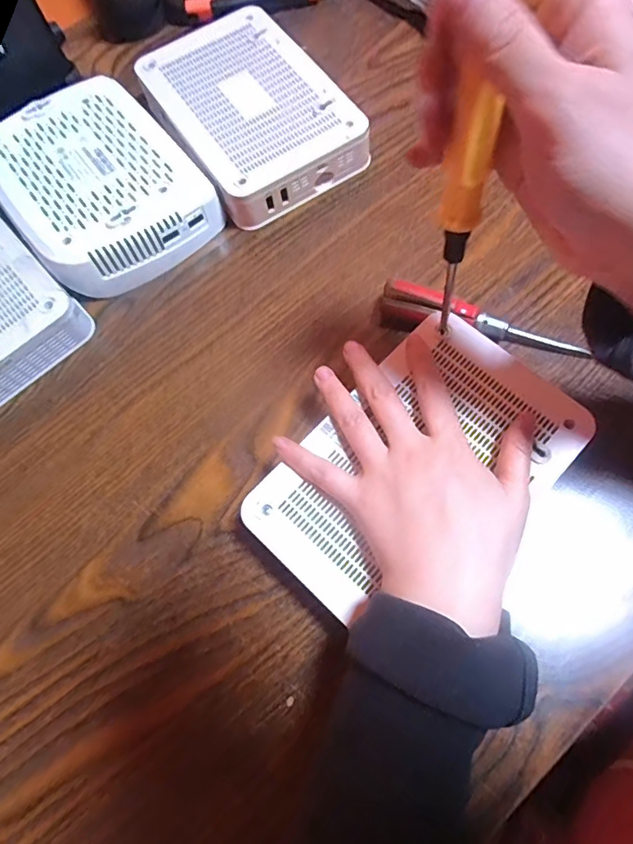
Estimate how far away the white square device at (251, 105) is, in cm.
39.1
